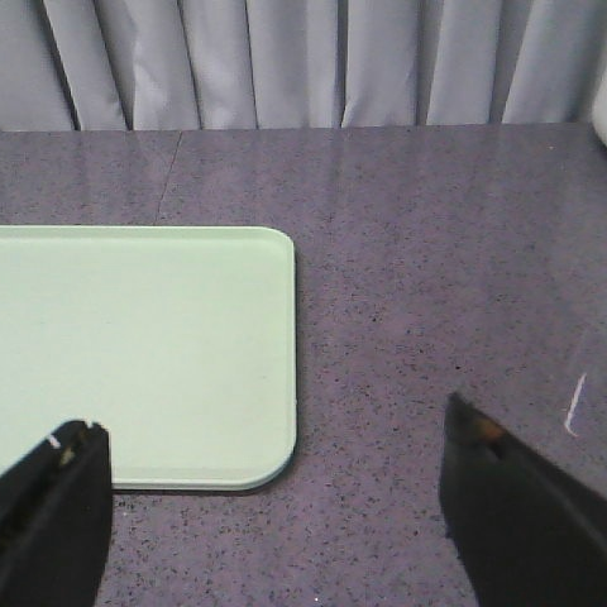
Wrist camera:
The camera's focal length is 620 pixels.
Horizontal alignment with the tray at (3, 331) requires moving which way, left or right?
left
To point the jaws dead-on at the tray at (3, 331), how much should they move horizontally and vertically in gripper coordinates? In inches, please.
left 7.5 inches; down 4.6 inches
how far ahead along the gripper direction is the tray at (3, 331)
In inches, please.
12.4 inches
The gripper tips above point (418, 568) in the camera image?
yes
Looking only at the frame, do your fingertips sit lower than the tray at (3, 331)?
yes
